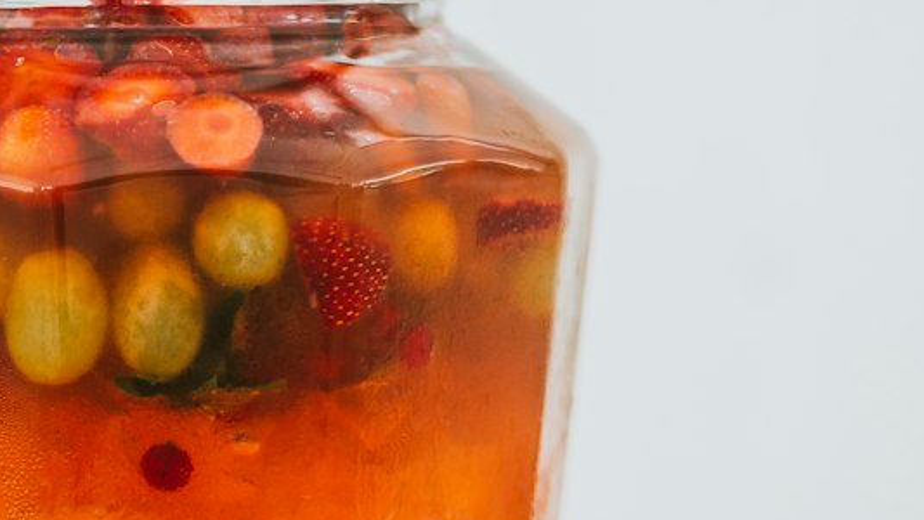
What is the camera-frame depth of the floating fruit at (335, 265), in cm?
62.2
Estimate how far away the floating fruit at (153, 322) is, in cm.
61.5
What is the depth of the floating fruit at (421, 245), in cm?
63.5
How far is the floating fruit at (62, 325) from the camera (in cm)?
62.0
